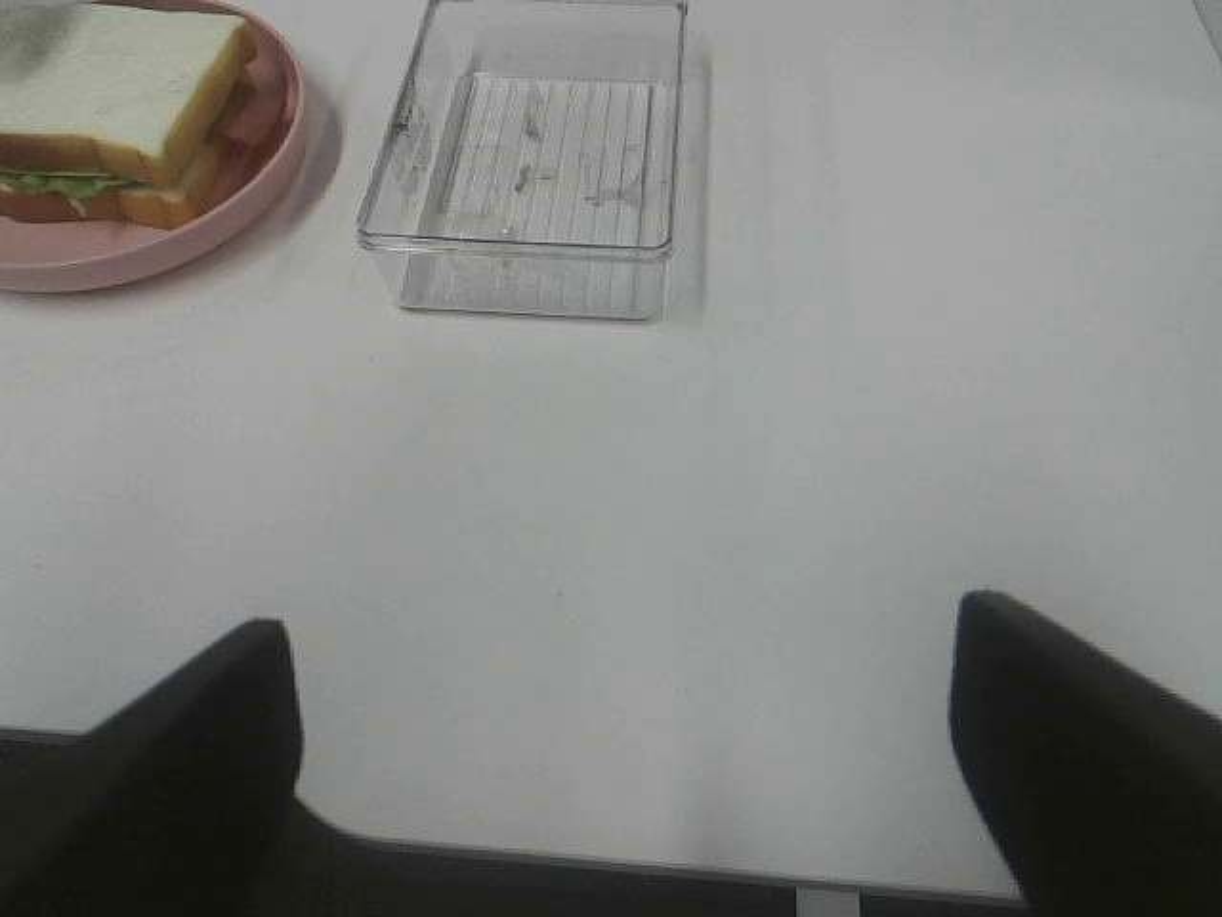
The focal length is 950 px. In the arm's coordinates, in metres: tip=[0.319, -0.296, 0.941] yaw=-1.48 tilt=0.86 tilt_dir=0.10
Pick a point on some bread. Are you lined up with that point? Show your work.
Bread: pixel (117, 90)
Where the gripper would land if lowered vertically: (604, 837)
Error right in the image ≈ -0.225 m
Error up in the image ≈ 0.322 m
Image right, in the arm's axes = (cos(yaw), sin(yaw)) = (cos(-1.48), sin(-1.48)) = (0.091, -0.996)
Image up, in the arm's axes = (-sin(yaw), cos(yaw)) = (0.996, 0.091)
Move = error right × image right + error up × image up = -0.225 × (0.091, -0.996) + 0.322 × (0.996, 0.091) = (0.300, 0.253) m
New position = tip + move = (0.319, -0.296) + (0.300, 0.253) = (0.619, -0.043) m
Length of the move = √(0.300² + 0.253²) = 0.392 m
Lined up (within 0.02 m)? 0.392 ≥ 0.02, so no
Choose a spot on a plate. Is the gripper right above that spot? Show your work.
Plate: pixel (44, 256)
Where the gripper would land if lowered vertically: (604, 837)
Error right in the image ≈ -0.255 m
Error up in the image ≈ 0.249 m
Image right, in the arm's axes = (cos(yaw), sin(yaw)) = (cos(-1.48), sin(-1.48)) = (0.091, -0.996)
Image up, in the arm's axes = (-sin(yaw), cos(yaw)) = (0.996, 0.091)
Move = error right × image right + error up × image up = -0.255 × (0.091, -0.996) + 0.249 × (0.996, 0.091) = (0.225, 0.277) m
New position = tip + move = (0.319, -0.296) + (0.225, 0.277) = (0.544, -0.019) m
Length of the move = √(0.225² + 0.277²) = 0.357 m
Lined up (within 0.02 m)? 0.357 ≥ 0.02, so no
